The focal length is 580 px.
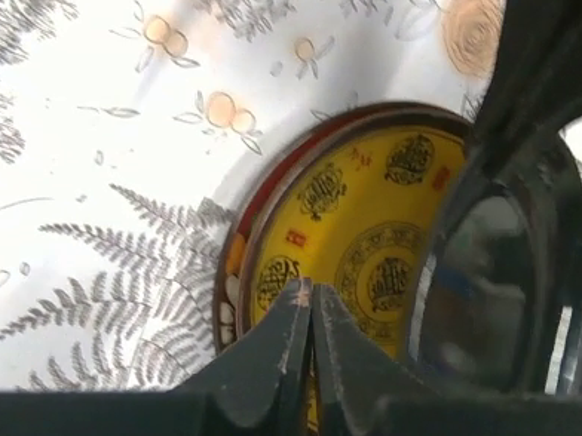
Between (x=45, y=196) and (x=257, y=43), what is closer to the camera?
(x=45, y=196)

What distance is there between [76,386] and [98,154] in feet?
0.28

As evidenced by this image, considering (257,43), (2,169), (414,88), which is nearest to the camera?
(2,169)

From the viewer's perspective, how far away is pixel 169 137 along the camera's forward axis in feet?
0.72

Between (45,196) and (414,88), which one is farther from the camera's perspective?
(414,88)

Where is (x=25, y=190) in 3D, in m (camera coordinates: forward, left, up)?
(0.204, 0.091, 0.009)

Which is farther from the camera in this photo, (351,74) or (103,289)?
(351,74)

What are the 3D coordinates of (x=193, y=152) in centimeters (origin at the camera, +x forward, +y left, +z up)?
(22.4, 3.7, 2.5)

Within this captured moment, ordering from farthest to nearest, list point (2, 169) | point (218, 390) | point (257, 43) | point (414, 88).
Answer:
point (414, 88) → point (257, 43) → point (2, 169) → point (218, 390)

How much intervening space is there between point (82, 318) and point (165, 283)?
0.106 ft

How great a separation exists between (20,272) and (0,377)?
3.8 centimetres

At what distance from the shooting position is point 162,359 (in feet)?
0.76

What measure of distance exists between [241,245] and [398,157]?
2.96 inches

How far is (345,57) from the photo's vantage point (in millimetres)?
243

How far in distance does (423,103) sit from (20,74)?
15.0 centimetres

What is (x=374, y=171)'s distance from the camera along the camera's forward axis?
0.788ft

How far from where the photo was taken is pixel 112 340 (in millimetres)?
222

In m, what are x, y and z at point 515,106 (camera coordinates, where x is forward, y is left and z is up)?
(0.160, -0.063, 0.031)

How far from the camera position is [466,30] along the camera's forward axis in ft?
0.87

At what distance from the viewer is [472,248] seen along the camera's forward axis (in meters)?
0.21

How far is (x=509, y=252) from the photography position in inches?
8.55

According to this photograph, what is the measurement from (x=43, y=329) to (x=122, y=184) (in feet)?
0.20

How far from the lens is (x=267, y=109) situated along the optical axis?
23.3cm
